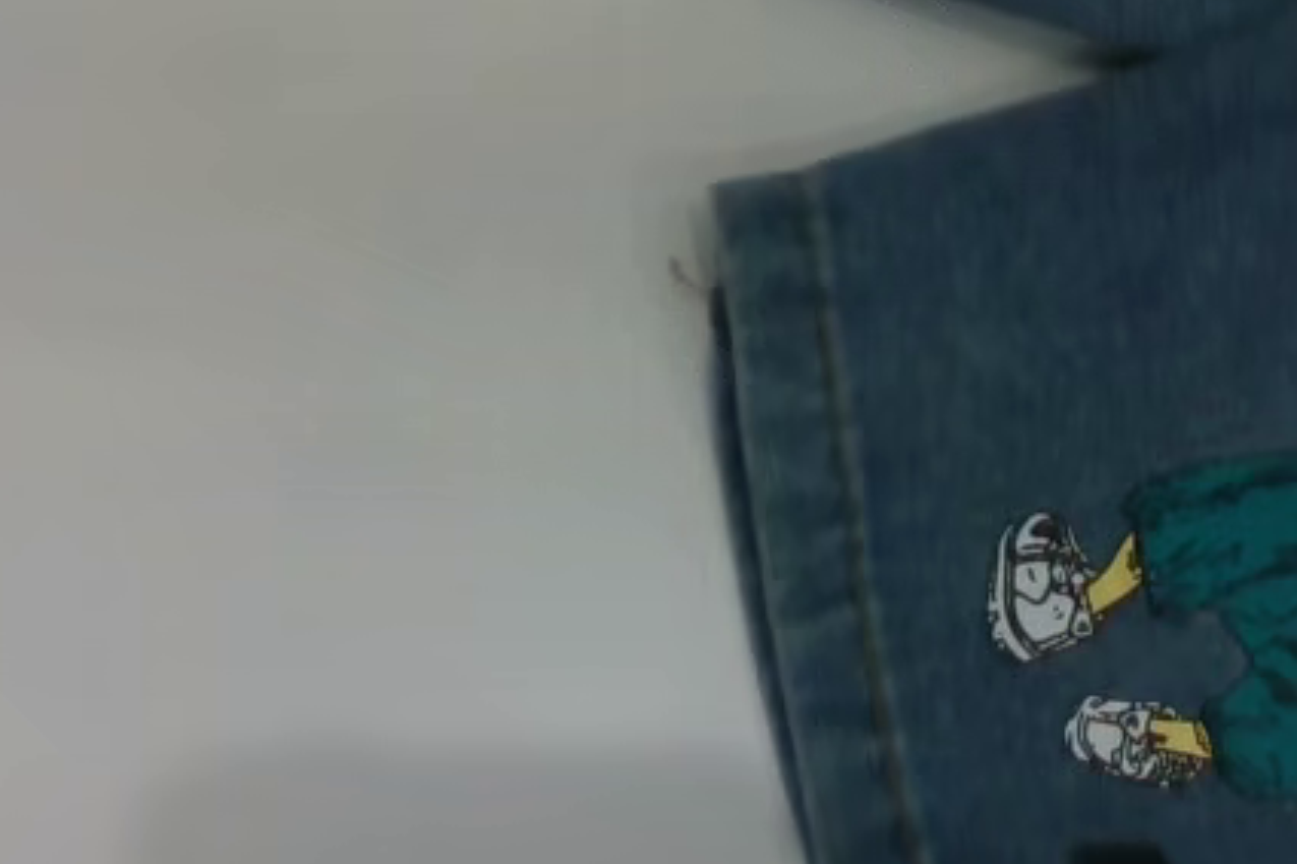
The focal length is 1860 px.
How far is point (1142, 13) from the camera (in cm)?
31.8
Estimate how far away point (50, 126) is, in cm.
29.0
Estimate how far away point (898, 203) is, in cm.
30.6
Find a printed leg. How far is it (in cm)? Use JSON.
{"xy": [1118, 737], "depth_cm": 29.7}
